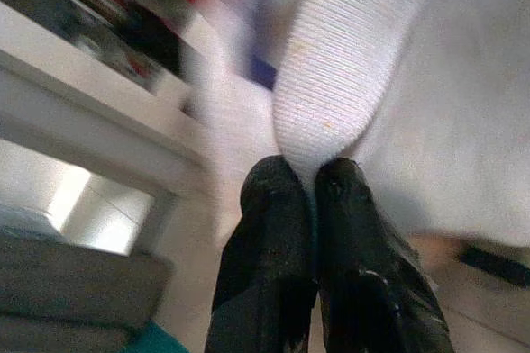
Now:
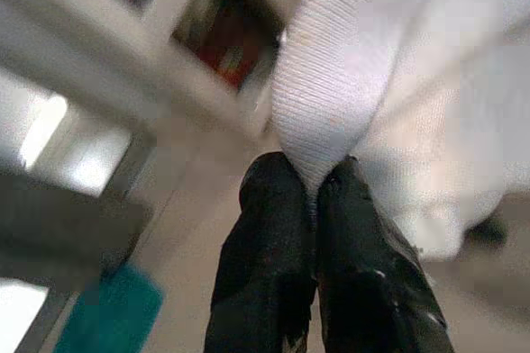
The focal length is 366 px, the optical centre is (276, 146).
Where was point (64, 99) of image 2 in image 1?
[88, 166]
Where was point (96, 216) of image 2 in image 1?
[122, 278]
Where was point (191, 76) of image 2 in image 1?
[204, 136]
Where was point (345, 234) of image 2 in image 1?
on the gripper
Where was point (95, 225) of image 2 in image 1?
[121, 287]
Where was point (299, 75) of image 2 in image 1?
moved
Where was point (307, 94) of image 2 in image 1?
moved
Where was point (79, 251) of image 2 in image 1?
[107, 315]
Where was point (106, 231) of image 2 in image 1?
[132, 292]
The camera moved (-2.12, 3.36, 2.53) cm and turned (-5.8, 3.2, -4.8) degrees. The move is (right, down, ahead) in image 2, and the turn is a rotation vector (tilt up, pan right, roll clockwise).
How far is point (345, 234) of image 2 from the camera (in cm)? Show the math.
Match in image 1: it moves with the camera, so can't triangulate
Depth ~ 6.3 cm
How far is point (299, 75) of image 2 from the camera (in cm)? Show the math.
Match in image 1: it moved, so can't triangulate
Depth ~ 6.9 cm
